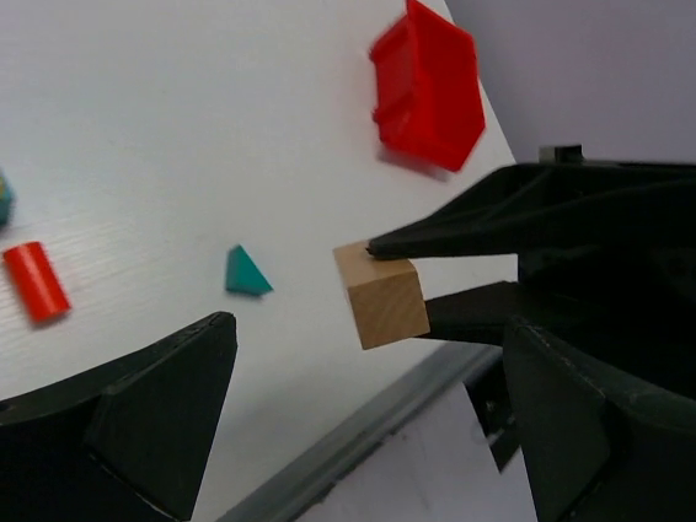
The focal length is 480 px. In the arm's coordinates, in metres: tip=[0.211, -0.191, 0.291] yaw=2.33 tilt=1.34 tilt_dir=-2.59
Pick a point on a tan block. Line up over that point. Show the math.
Tan block: at (384, 289)
Where the gripper would land: (125, 400)
Gap right in the image ≈ 0.010 m
Gap up in the image ≈ 0.014 m
Image right, in the arm's axes = (cos(yaw), sin(yaw)) = (cos(2.33), sin(2.33)) = (-0.688, 0.725)
Image up, in the arm's axes = (-sin(yaw), cos(yaw)) = (-0.725, -0.688)
Move = gap right × image right + gap up × image up = 0.010 × (-0.688, 0.725) + 0.014 × (-0.725, -0.688) = (-0.017, -0.002) m
New position = tip + move = (0.211, -0.191) + (-0.017, -0.002) = (0.194, -0.193) m
Distance to move = √((-0.017)² + (-0.002)²) = 0.017 m
Lined up to begin with (within 0.02 m)? 0.017 < 0.02, so yes
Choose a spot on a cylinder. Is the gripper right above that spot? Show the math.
Cylinder: at (31, 272)
Where the gripper would land: (125, 400)
Gap right in the image ≈ -0.076 m
Gap up in the image ≈ 0.074 m
Image right, in the arm's axes = (cos(yaw), sin(yaw)) = (cos(2.33), sin(2.33)) = (-0.688, 0.725)
Image up, in the arm's axes = (-sin(yaw), cos(yaw)) = (-0.725, -0.688)
Move = gap right × image right + gap up × image up = -0.076 × (-0.688, 0.725) + 0.074 × (-0.725, -0.688) = (-0.001, -0.106) m
New position = tip + move = (0.211, -0.191) + (-0.001, -0.106) = (0.210, -0.297) m
Distance to move = √((-0.001)² + (-0.106)²) = 0.106 m
Lined up (within 0.02 m)? 0.106 ≥ 0.02, so no
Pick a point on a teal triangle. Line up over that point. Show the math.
Teal triangle: at (244, 278)
Where the gripper would land: (125, 400)
Gap right in the image ≈ 0.067 m
Gap up in the image ≈ 0.104 m
Image right, in the arm's axes = (cos(yaw), sin(yaw)) = (cos(2.33), sin(2.33)) = (-0.688, 0.725)
Image up, in the arm's axes = (-sin(yaw), cos(yaw)) = (-0.725, -0.688)
Move = gap right × image right + gap up × image up = 0.067 × (-0.688, 0.725) + 0.104 × (-0.725, -0.688) = (-0.121, -0.023) m
New position = tip + move = (0.211, -0.191) + (-0.121, -0.023) = (0.090, -0.214) m
Distance to move = √((-0.121)² + (-0.023)²) = 0.123 m
Lined up to begin with (within 0.02 m)? 0.123 ≥ 0.02, so no
